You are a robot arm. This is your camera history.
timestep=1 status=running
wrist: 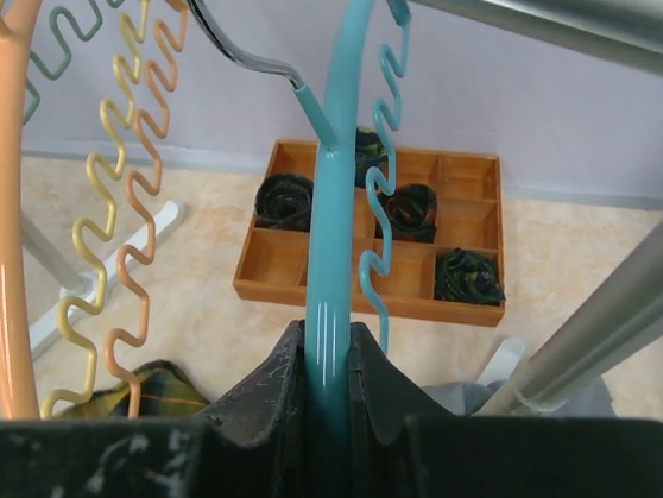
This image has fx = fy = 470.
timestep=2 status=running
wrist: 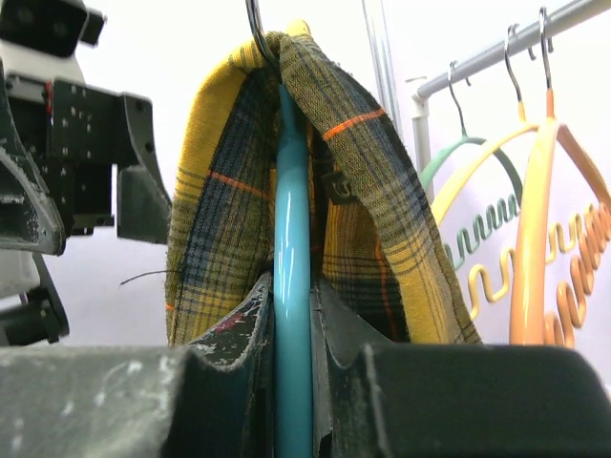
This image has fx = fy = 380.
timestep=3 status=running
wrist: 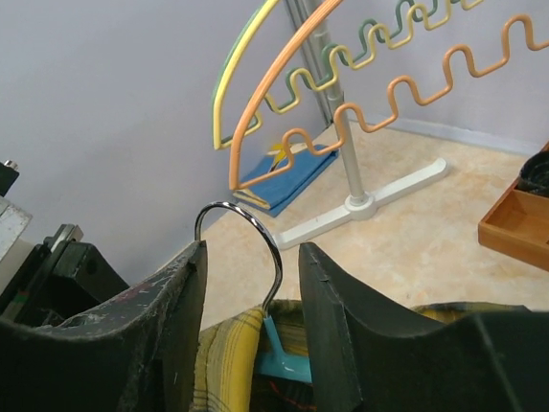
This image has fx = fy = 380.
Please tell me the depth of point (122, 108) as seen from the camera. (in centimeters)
73.6 cm
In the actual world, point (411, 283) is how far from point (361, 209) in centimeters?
17.3 cm
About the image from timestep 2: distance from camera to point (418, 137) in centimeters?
47.3 cm
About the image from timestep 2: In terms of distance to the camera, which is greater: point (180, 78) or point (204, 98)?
point (180, 78)
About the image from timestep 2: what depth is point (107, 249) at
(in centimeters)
70.2 cm
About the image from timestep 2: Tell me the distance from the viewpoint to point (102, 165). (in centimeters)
26.5 cm
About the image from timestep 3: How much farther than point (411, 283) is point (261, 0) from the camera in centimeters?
25.7 cm
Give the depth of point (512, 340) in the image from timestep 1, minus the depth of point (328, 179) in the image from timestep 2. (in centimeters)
43.9 cm
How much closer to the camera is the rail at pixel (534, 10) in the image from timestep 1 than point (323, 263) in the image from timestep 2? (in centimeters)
7.2 cm
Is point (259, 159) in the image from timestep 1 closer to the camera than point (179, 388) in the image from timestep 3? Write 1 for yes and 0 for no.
0
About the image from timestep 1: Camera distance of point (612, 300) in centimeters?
12.3 cm
